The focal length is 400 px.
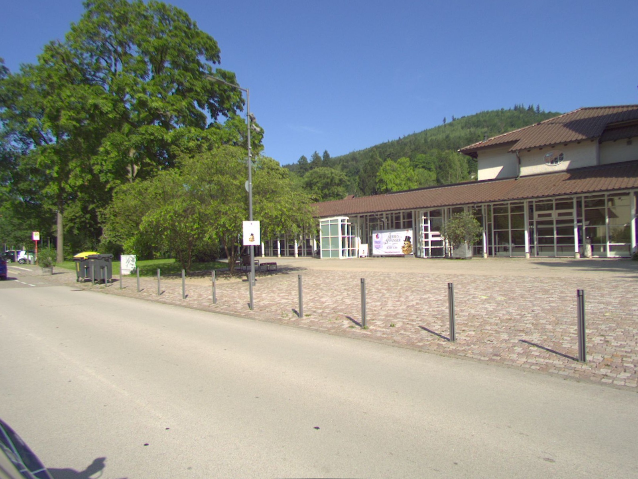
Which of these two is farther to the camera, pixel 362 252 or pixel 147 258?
pixel 147 258

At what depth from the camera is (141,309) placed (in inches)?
433

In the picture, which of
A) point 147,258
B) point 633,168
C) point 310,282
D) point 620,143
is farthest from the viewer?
point 147,258

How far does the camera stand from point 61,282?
863 inches

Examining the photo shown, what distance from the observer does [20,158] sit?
130 feet

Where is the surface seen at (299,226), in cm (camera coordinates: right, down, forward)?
(-91, -57, 1840)

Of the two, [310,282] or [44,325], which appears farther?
[310,282]

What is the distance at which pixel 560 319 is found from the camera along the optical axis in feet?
23.6

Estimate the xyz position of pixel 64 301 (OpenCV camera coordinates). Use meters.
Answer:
(-8.25, 1.97, 12.97)

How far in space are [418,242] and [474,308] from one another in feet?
61.6

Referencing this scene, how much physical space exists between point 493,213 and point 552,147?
558 cm

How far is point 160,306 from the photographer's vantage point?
11.6 metres

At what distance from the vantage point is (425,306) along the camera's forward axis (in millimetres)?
9236

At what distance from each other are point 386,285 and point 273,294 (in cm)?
374

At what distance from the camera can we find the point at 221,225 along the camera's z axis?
15.6m

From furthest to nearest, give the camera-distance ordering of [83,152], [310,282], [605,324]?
[83,152], [310,282], [605,324]

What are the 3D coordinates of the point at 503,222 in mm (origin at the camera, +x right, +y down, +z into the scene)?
(13992, -1271, 30155)

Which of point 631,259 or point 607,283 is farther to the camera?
point 631,259

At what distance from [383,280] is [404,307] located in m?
5.61

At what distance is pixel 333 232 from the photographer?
29.6m

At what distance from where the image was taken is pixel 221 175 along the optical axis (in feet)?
54.6

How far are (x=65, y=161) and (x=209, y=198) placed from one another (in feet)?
70.7

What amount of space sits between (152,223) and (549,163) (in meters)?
23.8
